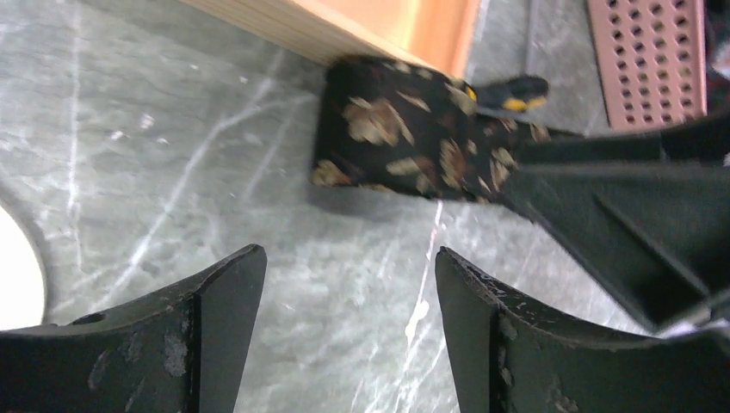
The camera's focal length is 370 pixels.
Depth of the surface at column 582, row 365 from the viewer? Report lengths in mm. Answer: 49 mm
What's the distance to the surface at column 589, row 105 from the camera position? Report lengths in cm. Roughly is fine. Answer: 38 cm
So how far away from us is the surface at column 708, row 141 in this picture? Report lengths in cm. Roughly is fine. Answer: 18 cm
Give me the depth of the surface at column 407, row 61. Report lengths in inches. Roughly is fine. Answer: 7 in
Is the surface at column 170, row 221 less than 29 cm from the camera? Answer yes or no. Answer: yes
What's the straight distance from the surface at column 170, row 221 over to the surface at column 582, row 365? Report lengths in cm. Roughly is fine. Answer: 18 cm
